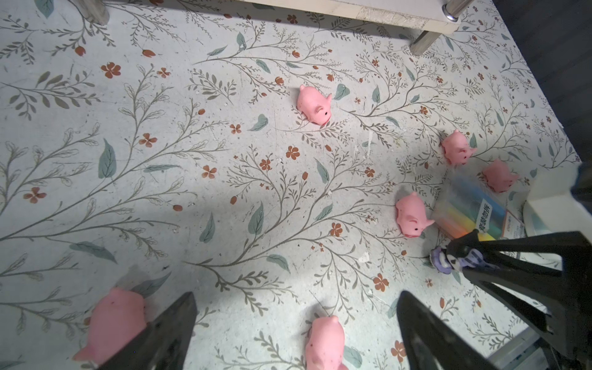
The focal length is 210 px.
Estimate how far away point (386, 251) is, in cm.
24.6
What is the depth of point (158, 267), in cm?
17.5
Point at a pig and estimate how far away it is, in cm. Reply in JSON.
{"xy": [325, 344], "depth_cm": 17.5}
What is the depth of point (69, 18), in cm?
20.8
